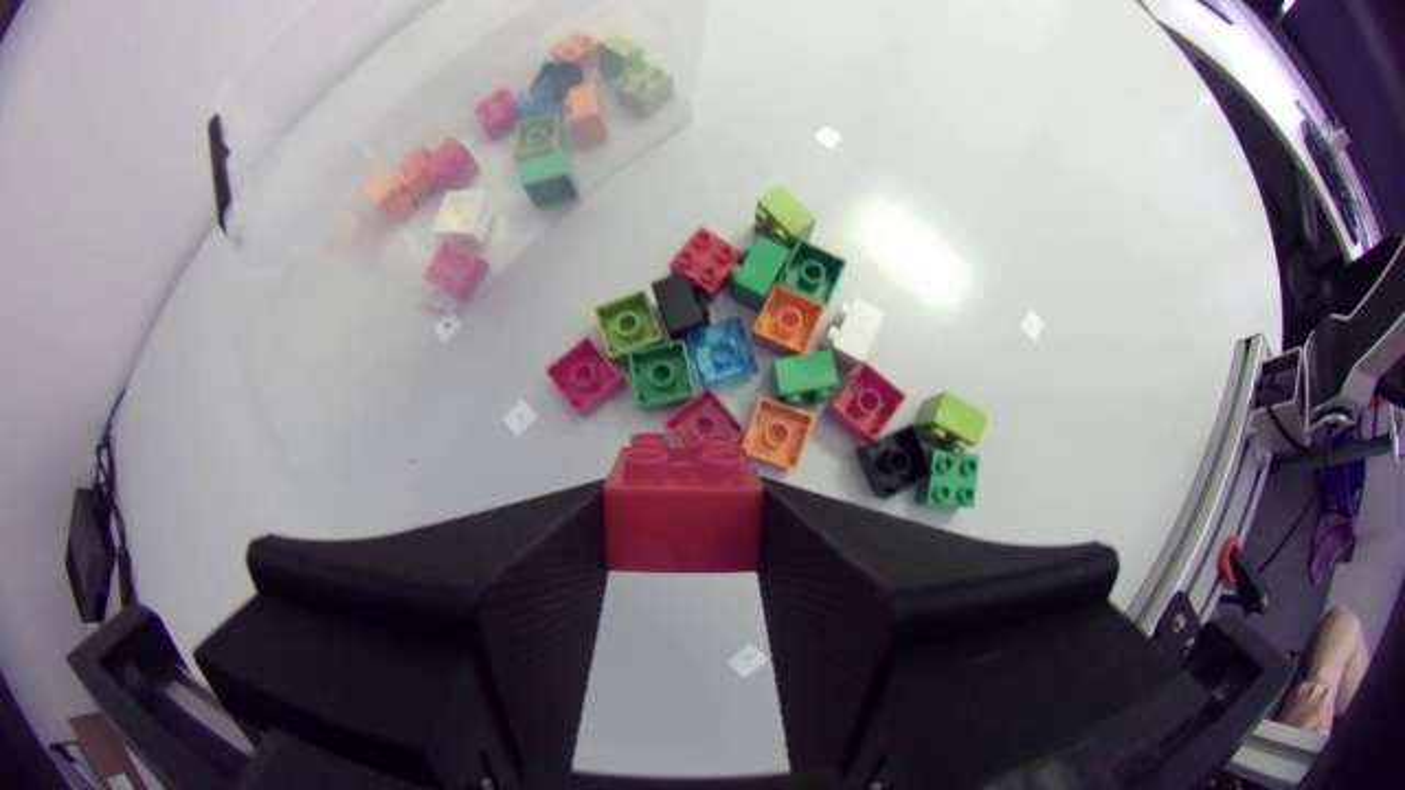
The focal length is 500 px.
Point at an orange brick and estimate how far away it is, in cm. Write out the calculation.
Position in the image: (778, 431)
Edge pixels: (750, 425), (804, 443)
Size in the image = sqrt((804 - 750)^2 + (443 - 425)^2) = 57 px
True size ≈ 3.1 cm
Depth = focal length * true size / size in the image = 500 * 3.1 / 57 = 27.2 cm
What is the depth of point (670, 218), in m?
0.313
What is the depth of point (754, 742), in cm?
23.3
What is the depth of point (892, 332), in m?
0.284
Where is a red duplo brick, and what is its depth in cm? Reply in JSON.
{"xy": [681, 490], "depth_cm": 9.8}
